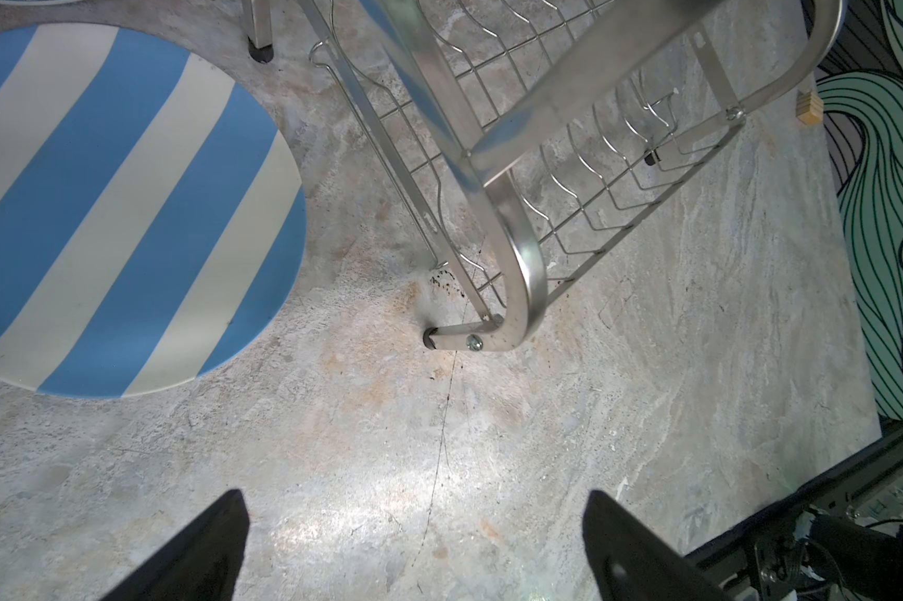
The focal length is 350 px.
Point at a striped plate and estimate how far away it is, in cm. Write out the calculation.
Position in the image: (114, 211)
Opposite edges: (113, 27), (113, 396)
Size in pixels = 396 - 27 = 369 px
True size ≈ 20.6 cm
Distance = focal length · true size / size in pixels = 350 · 20.6 / 369 = 19.5 cm
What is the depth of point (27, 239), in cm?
19.2
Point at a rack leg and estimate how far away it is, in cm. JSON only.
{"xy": [256, 18], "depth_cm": 21.3}
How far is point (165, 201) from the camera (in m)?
0.216
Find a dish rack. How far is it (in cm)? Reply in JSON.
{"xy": [461, 116], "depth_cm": 11.7}
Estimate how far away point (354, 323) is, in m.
0.253
